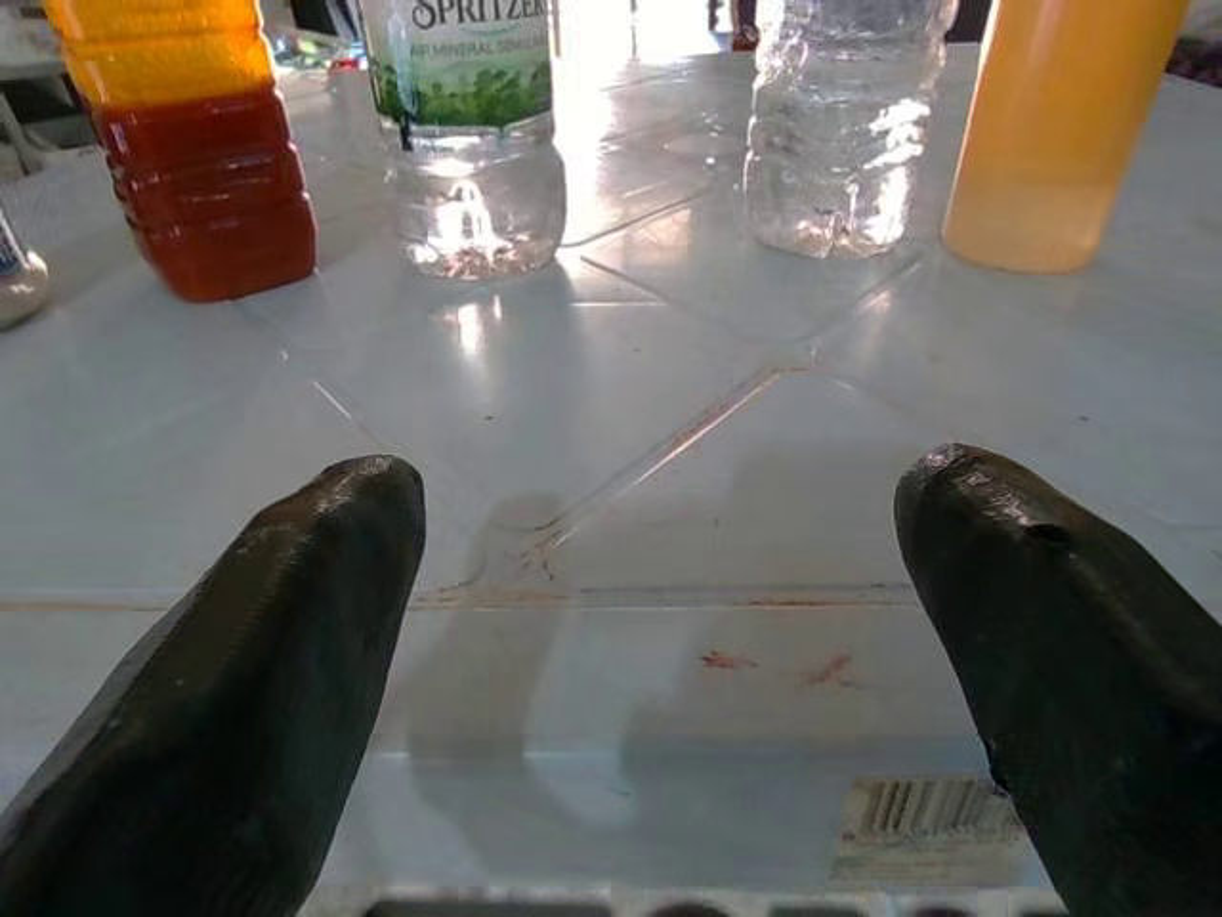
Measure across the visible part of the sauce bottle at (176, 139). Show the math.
True span ≈ 5.3 cm
Edges: (107, 158), (282, 111)
Span in the image = √((282 - 107)² + (158 - 111)²) = 181 px
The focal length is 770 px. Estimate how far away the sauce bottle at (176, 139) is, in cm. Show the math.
Depth = focal length · true span / span in the image = 770 · 5.3 / 181 = 22.5 cm
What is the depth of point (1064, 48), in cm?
22.9
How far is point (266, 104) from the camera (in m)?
0.24
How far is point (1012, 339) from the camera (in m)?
0.23
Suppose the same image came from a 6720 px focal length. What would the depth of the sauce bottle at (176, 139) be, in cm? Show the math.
Depth = focal length · true span / span in the image = 6720 · 5.3 / 181 = 196.8 cm
